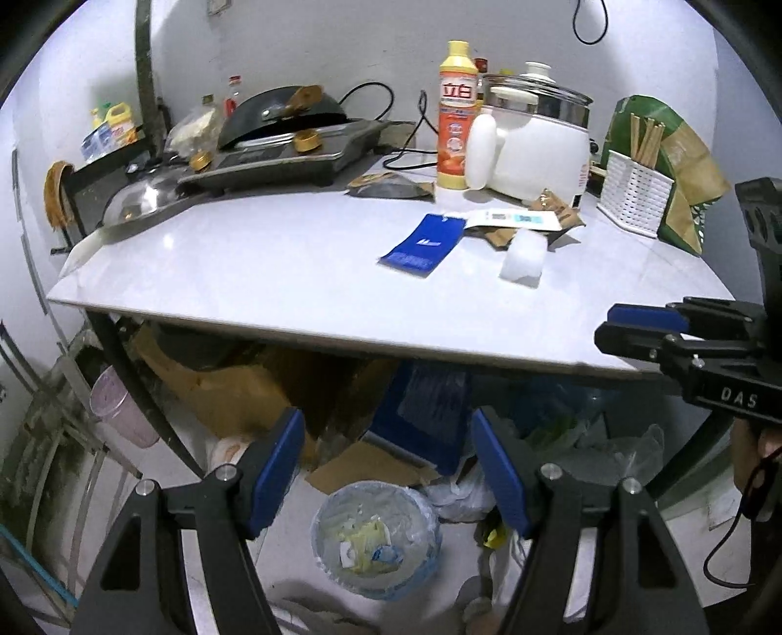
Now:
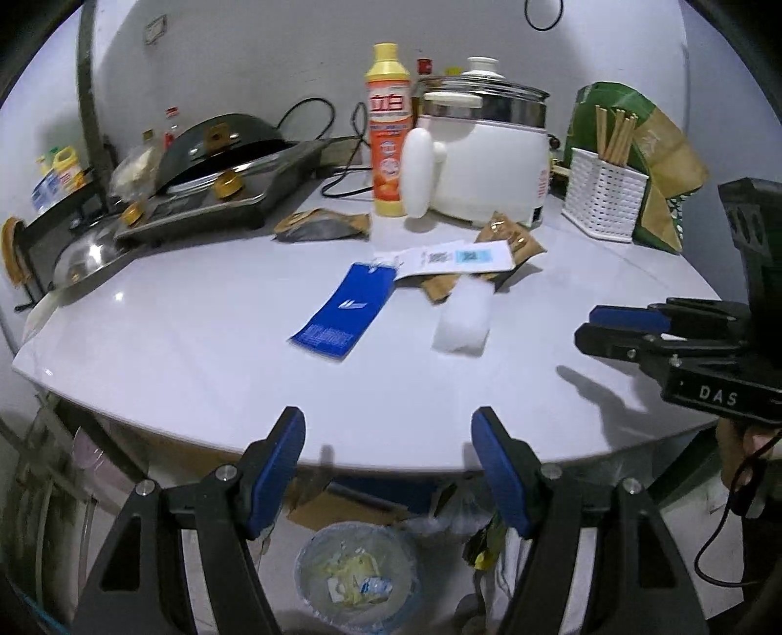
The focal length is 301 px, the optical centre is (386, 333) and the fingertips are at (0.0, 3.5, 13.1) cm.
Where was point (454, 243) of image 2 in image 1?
[510, 209]
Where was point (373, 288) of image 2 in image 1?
[445, 232]
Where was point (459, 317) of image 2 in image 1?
[522, 254]
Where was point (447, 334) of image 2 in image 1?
[512, 266]
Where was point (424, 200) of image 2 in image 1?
[486, 175]
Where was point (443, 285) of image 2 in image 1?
[504, 236]
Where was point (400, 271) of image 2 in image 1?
[468, 222]
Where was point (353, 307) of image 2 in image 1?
[429, 244]
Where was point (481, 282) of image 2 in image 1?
[537, 234]
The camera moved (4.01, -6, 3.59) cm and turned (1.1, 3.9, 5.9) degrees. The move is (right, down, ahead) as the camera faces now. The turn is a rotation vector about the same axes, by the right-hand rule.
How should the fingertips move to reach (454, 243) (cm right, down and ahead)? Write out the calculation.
Same point in image 1: (510, 209)
Lens distortion: too large to triangulate
Depth ≈ 26.7 cm
Right of the camera ≈ 6.3 cm
Down from the camera ≈ -8.4 cm
From the fingertips = (right, down, depth) - fingertips = (6.3, -8.4, 26.7) - (0.0, 3.5, 13.1) = (6.3, -11.9, 13.6) cm
Between the fingers? no
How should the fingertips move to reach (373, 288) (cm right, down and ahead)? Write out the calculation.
Same point in image 1: (445, 232)
Lens distortion: too large to triangulate
Depth ≈ 25.1 cm
Right of the camera = (x - centre x) · depth / focal length = (373 - 386) · 25.1 / 301 = -1.1 cm
Down from the camera = (y - centre y) · depth / focal length = (288 - 333) · 25.1 / 301 = -3.8 cm
From the fingertips = (right, down, depth) - fingertips = (-1.1, -3.8, 25.1) - (0.0, 3.5, 13.1) = (-1.1, -7.3, 12.0) cm
Between the fingers? no
